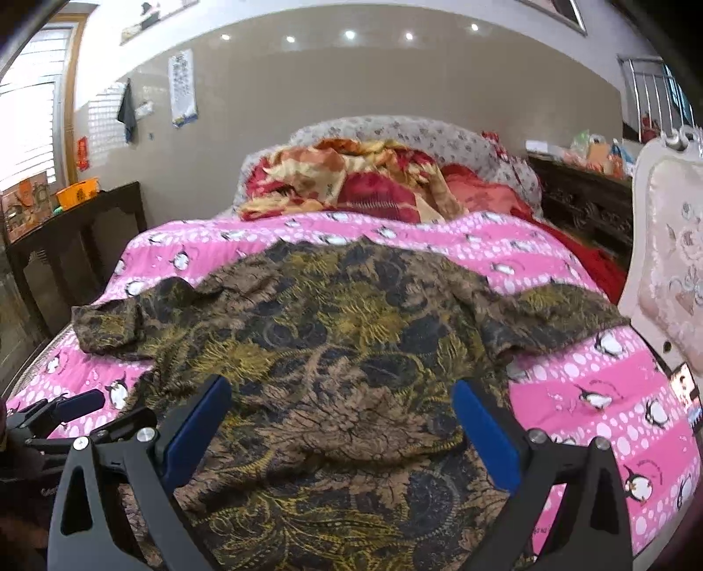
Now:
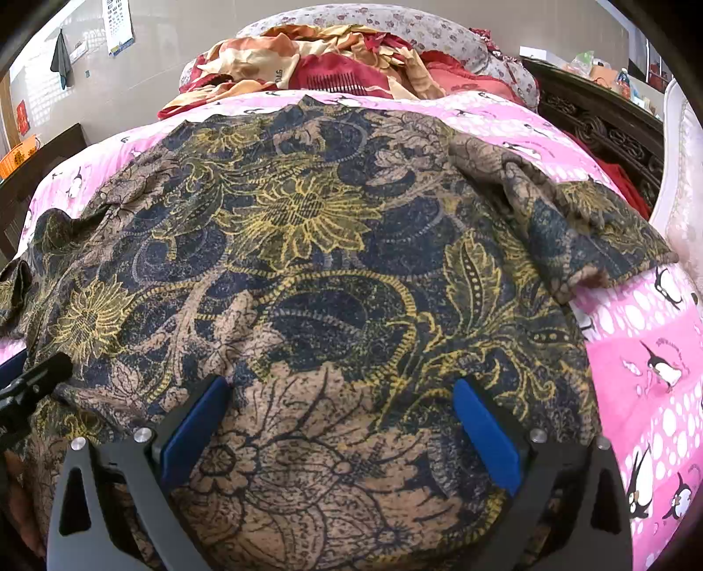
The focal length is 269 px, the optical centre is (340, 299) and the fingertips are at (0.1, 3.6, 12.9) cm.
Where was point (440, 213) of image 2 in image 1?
[439, 322]
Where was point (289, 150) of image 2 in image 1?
[357, 279]
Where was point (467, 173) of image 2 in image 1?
[457, 297]
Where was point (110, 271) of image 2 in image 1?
[243, 335]
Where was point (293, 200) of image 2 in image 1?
[364, 313]
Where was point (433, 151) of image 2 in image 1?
[438, 283]
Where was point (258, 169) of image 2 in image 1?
[340, 290]
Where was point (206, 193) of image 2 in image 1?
[309, 300]
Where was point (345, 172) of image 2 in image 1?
[390, 298]
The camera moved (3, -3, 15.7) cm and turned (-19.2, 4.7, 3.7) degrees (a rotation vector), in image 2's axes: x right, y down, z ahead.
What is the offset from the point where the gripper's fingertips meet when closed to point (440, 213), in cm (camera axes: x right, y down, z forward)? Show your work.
Match in image 1: (439, 322)
Lens distortion: small
Without the rotation = (439, 322) rotated by (19.2, -4.7, -3.7) degrees = (415, 225)
Disparity in x = 415 − 440 = -25 px
Pixels from centre = 415 − 340 = 75 px
Depth = (focal length × move right − pixels from centre × move ahead) ÷ disparity = (269 × 3 − 75 × 15.7) ÷ (-25) = (807 − 1177.5) ÷ (-25) = -370.5 ÷ (-25) = 14.8 cm
Right of the camera ≈ 6.1 cm
Down from the camera ≈ -5.2 cm
From the fingertips = (right, down, depth) − fingertips = (6.1, -5.2, 14.8) − (0.1, 3.6, 12.9) = (6.0, -8.8, 1.9) cm
Between the fingers? no
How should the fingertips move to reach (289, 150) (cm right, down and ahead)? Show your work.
Match in image 1: (357, 279)
Lens distortion: too large to triangulate
Depth by eye ≈ 18.8 cm
Right of the camera ≈ -4.0 cm
Down from the camera ≈ -11.8 cm
From the fingertips = (right, down, depth) − fingertips = (-4.0, -11.8, 18.8) − (0.1, 3.6, 12.9) = (-4.1, -15.4, 5.9) cm
Between the fingers? no
